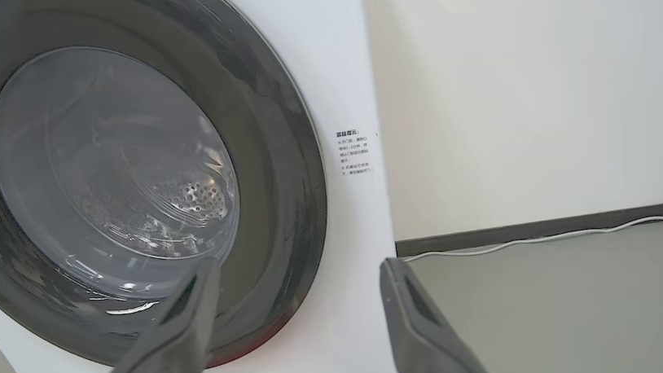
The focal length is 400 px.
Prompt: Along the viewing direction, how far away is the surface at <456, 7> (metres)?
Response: Roughly 0.778 m.

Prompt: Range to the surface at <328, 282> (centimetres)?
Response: Roughly 49.0 cm.

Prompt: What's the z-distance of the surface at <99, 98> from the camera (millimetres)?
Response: Roughly 413 mm.

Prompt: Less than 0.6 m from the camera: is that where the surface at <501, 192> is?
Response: No.

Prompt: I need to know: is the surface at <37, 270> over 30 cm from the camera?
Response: Yes.

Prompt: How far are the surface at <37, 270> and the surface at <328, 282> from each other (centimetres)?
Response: Roughly 37.7 cm.

